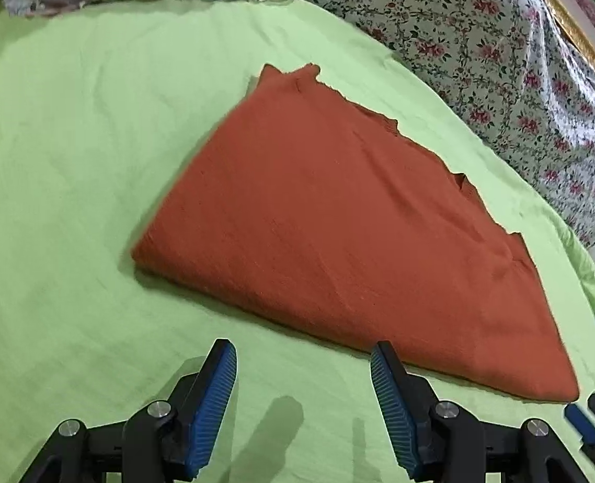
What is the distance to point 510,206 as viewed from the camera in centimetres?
59.7

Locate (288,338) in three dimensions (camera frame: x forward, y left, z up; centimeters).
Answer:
(17.7, 0.5, -5.5)

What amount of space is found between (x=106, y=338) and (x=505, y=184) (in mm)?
785

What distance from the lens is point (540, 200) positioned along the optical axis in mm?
672

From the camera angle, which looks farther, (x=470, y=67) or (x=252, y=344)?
(x=470, y=67)

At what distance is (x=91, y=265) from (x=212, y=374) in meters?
0.095

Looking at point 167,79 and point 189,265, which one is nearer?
point 189,265

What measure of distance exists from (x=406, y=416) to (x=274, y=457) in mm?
94

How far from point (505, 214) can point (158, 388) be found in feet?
2.108

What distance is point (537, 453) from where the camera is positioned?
5.0cm

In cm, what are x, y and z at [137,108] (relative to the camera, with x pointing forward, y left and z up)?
(21.2, 12.4, 10.4)

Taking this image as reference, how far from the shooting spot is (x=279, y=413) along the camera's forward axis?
148 mm

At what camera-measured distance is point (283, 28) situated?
421 millimetres

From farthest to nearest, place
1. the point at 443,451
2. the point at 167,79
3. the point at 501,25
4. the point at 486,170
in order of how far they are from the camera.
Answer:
the point at 486,170, the point at 501,25, the point at 167,79, the point at 443,451

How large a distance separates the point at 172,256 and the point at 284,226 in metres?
0.068

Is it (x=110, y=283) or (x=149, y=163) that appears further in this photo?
(x=149, y=163)

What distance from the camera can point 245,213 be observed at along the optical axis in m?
0.181

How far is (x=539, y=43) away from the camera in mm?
437

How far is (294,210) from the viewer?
0.198 m

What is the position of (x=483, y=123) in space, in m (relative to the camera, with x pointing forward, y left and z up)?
(0.612, -0.422, 0.280)

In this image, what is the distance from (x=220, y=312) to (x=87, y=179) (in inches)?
4.53

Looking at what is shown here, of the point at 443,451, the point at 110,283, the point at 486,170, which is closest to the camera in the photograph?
the point at 443,451

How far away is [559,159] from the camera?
611 mm
